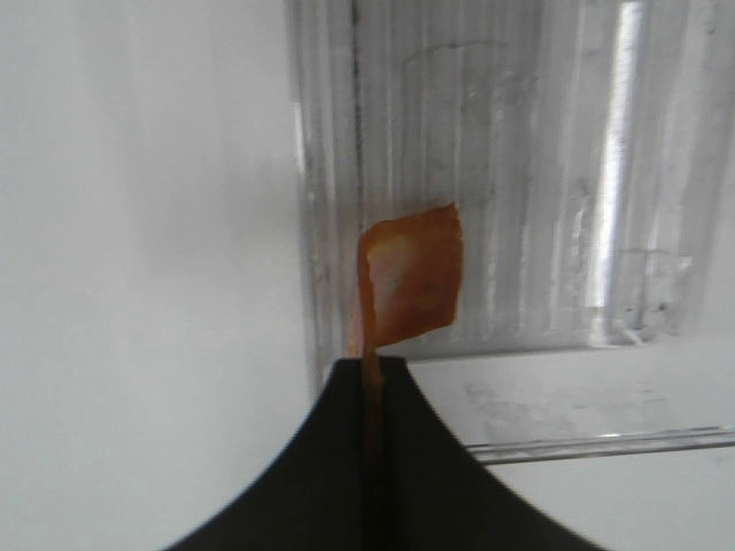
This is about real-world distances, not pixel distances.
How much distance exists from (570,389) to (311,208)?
0.119 meters

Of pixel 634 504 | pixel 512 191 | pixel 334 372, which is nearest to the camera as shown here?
pixel 334 372

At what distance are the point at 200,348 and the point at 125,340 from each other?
0.082 feet

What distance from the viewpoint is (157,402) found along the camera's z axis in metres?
0.204

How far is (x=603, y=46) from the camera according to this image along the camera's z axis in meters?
0.177

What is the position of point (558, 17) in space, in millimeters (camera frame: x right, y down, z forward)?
(59, -70, 173)

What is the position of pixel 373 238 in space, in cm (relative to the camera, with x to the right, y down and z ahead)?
(0.3, -0.4, 18.8)

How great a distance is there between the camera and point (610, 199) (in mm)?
192

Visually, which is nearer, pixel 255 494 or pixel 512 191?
pixel 255 494

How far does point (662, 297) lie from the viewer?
0.205 m

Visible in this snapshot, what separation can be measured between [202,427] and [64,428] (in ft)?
0.158

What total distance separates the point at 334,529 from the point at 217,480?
0.171 m

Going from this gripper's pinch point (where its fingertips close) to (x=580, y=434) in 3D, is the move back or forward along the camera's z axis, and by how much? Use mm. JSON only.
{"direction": "forward", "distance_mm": 48}

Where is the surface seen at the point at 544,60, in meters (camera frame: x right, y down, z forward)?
(0.056, -0.059, 0.177)

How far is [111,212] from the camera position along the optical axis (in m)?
0.183

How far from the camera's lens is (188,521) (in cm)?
22.0

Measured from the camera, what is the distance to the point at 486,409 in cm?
18.1

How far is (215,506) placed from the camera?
8.62 inches

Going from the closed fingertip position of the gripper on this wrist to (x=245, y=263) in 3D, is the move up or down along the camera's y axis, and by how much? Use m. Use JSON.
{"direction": "up", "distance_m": 0.027}

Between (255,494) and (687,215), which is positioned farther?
(687,215)

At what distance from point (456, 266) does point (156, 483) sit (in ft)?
0.453

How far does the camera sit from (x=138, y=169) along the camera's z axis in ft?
0.589

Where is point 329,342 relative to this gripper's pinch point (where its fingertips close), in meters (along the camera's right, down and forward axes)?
(-0.013, 0.001, 0.081)

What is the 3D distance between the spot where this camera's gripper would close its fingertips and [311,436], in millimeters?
36

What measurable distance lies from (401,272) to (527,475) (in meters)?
0.103

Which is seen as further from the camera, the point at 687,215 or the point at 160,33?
the point at 687,215

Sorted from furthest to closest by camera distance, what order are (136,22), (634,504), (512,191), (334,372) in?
(634,504)
(512,191)
(136,22)
(334,372)
